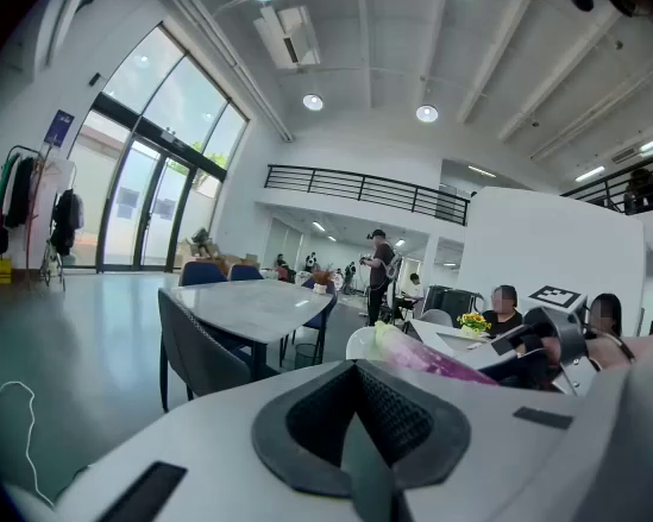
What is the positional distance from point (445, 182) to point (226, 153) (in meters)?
5.136

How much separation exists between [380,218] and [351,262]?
1.882 m

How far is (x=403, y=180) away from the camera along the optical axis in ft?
11.600

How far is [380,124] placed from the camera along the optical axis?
3.688 metres

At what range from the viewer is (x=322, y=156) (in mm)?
4072

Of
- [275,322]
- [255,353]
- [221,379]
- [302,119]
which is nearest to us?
[221,379]

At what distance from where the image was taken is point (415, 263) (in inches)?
172.96

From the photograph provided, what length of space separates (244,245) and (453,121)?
19.986 ft

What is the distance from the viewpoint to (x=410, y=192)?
3.525 m

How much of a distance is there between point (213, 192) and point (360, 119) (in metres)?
3.923

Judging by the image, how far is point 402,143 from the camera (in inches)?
139.34

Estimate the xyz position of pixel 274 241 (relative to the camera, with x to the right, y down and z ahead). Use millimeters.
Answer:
(-1453, -533, 4978)

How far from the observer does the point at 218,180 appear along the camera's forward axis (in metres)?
3.865

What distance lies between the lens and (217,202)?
3802 millimetres

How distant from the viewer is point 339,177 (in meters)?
3.972

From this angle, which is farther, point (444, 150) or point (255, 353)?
point (444, 150)

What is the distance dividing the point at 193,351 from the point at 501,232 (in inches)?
153.62

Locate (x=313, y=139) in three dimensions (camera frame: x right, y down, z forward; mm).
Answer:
(-393, -3073, 4163)

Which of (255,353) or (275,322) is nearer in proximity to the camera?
(255,353)

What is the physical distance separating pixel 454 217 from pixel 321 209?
117.48 inches

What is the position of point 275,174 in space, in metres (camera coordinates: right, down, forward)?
(-1.358, -2.258, 4.477)

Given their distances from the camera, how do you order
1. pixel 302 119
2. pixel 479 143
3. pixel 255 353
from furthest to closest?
pixel 302 119 → pixel 479 143 → pixel 255 353

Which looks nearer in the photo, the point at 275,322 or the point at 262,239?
the point at 275,322
